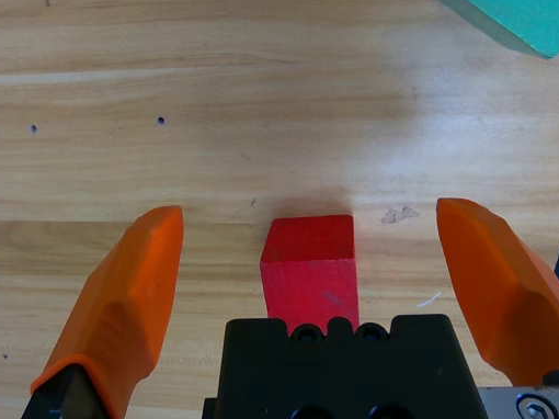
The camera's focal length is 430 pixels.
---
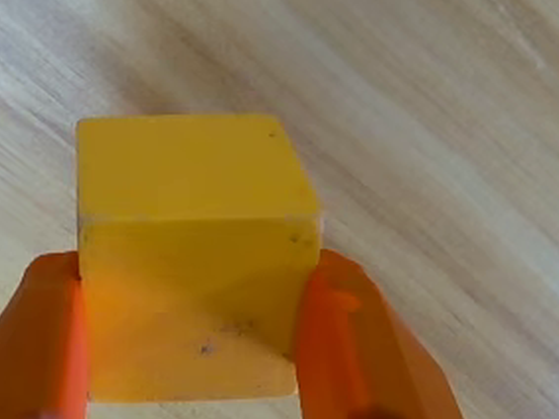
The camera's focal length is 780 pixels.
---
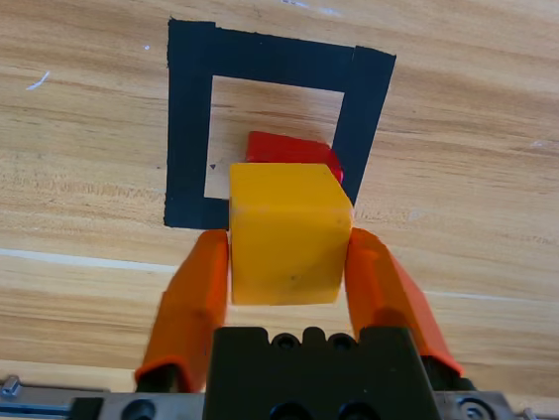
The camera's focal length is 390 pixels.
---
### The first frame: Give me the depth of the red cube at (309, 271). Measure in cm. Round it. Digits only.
18

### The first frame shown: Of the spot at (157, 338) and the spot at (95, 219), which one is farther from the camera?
spot at (95, 219)

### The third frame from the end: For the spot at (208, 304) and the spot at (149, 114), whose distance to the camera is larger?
spot at (208, 304)

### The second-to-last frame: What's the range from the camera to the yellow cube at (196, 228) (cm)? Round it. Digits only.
13

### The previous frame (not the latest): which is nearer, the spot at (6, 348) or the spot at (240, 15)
spot at (6, 348)

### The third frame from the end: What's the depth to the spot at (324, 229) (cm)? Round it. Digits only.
20

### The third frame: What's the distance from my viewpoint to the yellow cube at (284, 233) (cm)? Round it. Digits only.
13

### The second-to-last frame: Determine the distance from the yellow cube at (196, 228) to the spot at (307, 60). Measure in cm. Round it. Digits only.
10

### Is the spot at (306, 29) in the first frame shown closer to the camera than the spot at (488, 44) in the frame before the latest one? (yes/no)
Yes

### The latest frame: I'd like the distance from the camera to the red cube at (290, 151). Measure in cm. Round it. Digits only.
19

